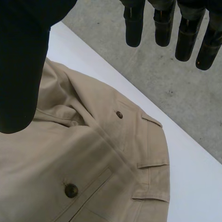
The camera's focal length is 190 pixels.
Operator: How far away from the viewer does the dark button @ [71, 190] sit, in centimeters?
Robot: That's 22.0 centimeters.
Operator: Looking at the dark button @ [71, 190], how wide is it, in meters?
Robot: Close to 0.016 meters.
